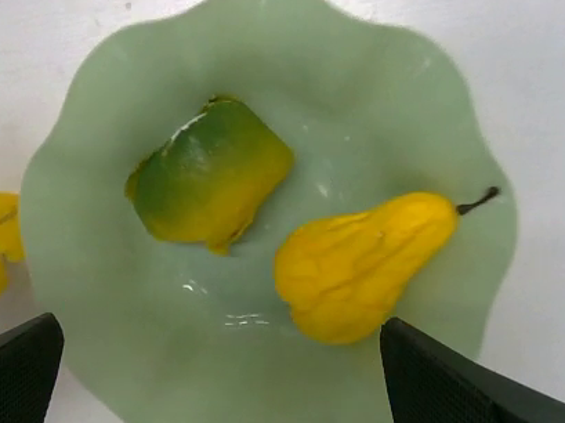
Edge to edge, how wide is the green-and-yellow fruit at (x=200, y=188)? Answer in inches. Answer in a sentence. In reality, the green-and-yellow fruit at (x=200, y=188) is 2.1in wide.
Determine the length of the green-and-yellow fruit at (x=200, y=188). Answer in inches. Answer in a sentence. Measured along its longest side, the green-and-yellow fruit at (x=200, y=188) is about 3.0in.
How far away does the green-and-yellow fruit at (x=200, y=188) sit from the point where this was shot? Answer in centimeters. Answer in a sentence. The green-and-yellow fruit at (x=200, y=188) is at a depth of 24.6cm.
